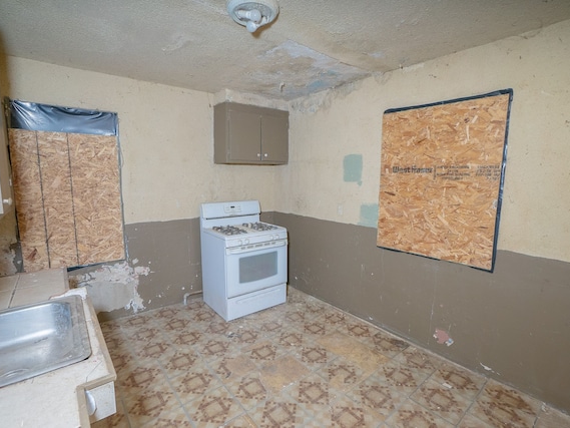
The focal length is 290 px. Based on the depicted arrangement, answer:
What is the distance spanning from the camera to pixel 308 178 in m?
3.53

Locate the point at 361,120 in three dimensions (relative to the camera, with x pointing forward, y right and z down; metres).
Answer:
(2.86, 0.76, -0.93)

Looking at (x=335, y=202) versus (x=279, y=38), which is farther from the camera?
(x=335, y=202)

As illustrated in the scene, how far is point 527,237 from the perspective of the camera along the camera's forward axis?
1.92 m

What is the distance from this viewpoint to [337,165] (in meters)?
3.15

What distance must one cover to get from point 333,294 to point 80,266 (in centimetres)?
260

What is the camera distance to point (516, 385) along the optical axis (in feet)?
6.65

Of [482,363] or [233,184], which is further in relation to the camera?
[233,184]

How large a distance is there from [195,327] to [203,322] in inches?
4.3

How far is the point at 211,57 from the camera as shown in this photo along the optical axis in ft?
7.53

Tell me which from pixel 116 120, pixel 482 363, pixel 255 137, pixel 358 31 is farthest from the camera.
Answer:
pixel 255 137

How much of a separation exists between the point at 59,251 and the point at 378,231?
9.69 feet

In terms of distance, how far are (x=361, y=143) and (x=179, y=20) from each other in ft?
6.09

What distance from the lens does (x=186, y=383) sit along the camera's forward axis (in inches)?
83.1

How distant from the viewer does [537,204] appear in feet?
6.11

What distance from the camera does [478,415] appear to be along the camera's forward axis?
5.98ft

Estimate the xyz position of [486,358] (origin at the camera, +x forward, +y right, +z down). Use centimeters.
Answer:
(216, 152, 109)

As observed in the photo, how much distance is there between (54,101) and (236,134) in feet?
5.34

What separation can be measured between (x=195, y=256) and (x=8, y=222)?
1.66 m

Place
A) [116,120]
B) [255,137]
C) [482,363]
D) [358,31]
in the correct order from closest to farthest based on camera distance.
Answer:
1. [358,31]
2. [482,363]
3. [116,120]
4. [255,137]

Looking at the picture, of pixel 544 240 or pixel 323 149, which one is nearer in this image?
pixel 544 240

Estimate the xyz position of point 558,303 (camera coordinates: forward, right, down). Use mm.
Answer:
(1822, 1749, 570)

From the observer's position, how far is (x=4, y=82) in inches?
91.0
